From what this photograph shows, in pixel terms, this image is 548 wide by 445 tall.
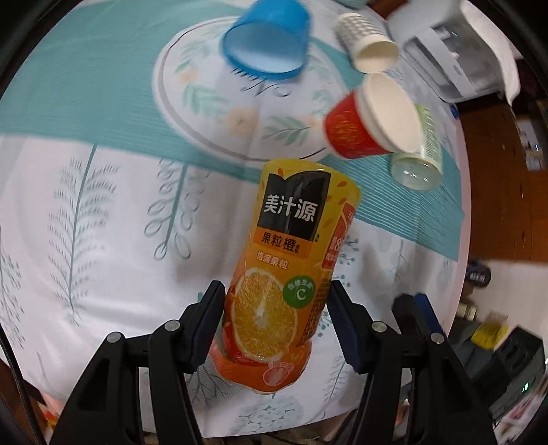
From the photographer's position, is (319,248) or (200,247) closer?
(319,248)

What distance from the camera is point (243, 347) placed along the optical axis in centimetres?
8.9

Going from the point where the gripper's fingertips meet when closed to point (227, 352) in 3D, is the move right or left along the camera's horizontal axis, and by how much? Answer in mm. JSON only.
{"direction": "left", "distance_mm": 22}

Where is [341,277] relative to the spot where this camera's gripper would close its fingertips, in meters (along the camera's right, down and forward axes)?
(0.065, 0.008, 0.060)

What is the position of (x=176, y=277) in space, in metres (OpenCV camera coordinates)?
(-0.068, 0.032, 0.135)

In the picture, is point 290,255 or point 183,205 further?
point 183,205

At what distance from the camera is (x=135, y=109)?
117 mm

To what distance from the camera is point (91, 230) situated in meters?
0.109

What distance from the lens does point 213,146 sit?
14.3cm

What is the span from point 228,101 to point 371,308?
0.822 ft

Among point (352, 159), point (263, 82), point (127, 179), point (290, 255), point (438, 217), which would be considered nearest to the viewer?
point (290, 255)

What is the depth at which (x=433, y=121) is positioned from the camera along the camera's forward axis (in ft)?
0.587

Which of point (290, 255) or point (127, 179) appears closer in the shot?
point (290, 255)

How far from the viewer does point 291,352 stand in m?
0.091

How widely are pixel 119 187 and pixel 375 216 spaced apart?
236 mm

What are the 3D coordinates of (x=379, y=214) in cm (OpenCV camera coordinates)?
(11.7, -2.0, 21.0)

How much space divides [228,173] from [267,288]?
94mm

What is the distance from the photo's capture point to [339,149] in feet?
0.552

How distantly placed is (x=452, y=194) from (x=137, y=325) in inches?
20.64

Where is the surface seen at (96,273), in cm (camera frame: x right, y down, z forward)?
(-12.7, 3.0, 11.1)

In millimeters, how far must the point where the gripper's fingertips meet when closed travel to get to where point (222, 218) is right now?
60

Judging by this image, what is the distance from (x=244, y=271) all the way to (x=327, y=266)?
0.039 metres

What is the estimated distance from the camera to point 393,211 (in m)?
0.220

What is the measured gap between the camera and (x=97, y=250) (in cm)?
11.2

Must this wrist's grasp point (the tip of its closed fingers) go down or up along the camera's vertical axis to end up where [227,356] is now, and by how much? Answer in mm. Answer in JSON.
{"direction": "down", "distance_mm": 28}

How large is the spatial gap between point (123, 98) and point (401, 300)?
257 mm

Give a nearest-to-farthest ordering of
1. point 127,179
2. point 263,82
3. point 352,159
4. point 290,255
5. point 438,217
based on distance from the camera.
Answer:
point 290,255
point 127,179
point 263,82
point 352,159
point 438,217
